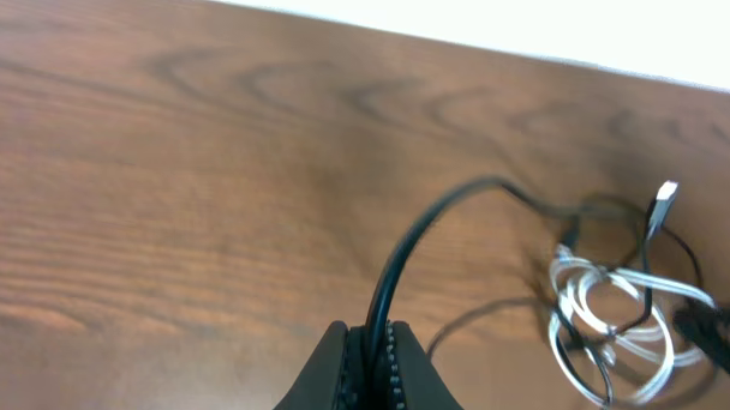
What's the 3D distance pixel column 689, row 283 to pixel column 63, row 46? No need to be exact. 70 cm
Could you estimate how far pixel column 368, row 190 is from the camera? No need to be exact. 39 cm
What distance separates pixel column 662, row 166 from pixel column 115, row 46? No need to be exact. 64 cm
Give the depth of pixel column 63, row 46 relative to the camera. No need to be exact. 38 cm
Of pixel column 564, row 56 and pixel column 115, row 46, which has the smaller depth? pixel column 115, row 46
